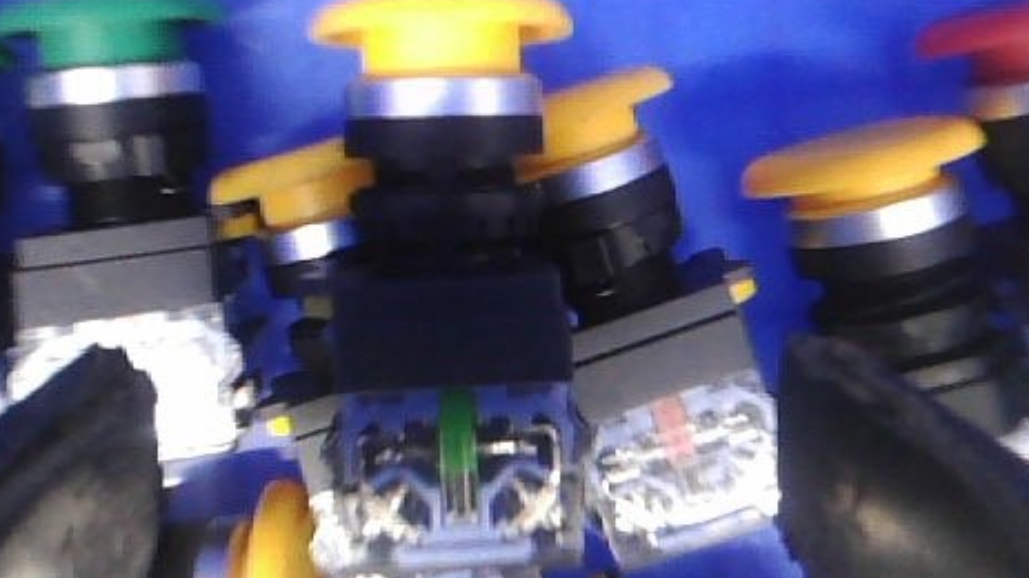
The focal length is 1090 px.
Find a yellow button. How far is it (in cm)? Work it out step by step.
Pixel: (425, 27)
Edges: (312, 34), (569, 28)
Size in pixels = √((569 - 312)² + (34 - 28)²) = 257 px
True size ≈ 3.6 cm
Depth = focal length · true size / size in pixels = 1090 · 3.6 / 257 = 15.3 cm
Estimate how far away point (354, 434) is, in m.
0.145
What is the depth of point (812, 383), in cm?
10.1
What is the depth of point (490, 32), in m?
0.146
